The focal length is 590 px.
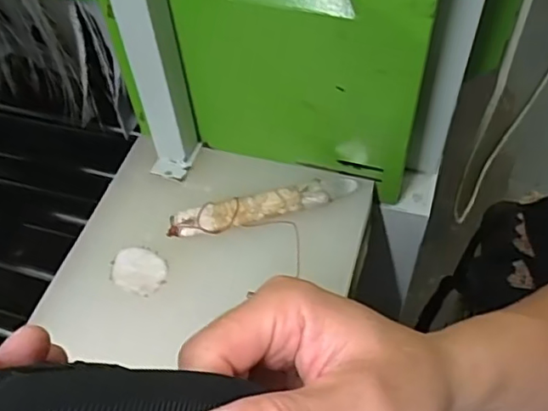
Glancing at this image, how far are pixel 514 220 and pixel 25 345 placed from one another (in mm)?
709

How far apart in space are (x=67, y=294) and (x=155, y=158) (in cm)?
15.8

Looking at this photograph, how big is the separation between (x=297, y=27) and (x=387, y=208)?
204mm

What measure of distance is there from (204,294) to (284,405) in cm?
28.8

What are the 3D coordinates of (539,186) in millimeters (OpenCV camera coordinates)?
(646, -47, 1445)

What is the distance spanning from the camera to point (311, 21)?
422 millimetres

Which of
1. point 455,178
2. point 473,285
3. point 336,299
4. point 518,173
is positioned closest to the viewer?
point 336,299

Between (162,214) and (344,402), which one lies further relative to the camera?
(162,214)

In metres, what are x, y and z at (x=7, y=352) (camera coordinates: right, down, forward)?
(-0.088, 0.049, 0.193)

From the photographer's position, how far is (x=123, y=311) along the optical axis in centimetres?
46.7

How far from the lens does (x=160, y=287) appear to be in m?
0.479

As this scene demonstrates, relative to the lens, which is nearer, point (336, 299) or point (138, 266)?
point (336, 299)

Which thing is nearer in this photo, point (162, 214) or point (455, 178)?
point (162, 214)

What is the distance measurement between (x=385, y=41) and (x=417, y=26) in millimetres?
24

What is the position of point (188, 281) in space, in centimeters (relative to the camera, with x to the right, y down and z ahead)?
(-7.1, 6.3, 48.3)

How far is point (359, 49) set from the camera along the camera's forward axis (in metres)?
0.427

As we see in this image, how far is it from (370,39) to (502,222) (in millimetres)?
467

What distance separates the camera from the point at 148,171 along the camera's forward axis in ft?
1.809

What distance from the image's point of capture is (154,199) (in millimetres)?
534

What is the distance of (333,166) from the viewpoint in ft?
1.759

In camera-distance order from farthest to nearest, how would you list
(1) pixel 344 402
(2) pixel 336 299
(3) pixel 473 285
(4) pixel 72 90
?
1. (3) pixel 473 285
2. (4) pixel 72 90
3. (2) pixel 336 299
4. (1) pixel 344 402

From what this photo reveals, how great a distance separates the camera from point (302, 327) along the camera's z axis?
23.5 cm

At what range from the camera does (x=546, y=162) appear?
1465mm
